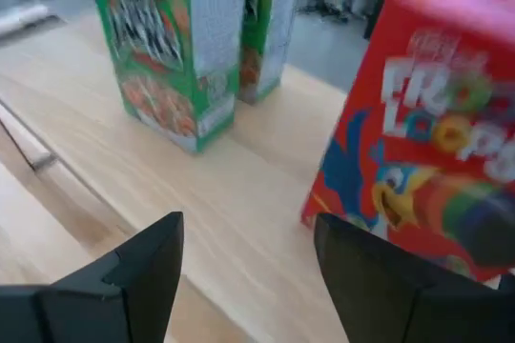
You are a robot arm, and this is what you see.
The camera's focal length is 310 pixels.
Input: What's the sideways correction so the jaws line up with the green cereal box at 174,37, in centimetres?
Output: Left by 3.3 cm
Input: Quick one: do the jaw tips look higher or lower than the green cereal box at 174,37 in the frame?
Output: Lower
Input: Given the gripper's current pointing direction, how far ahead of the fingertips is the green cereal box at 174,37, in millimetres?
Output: 67 mm
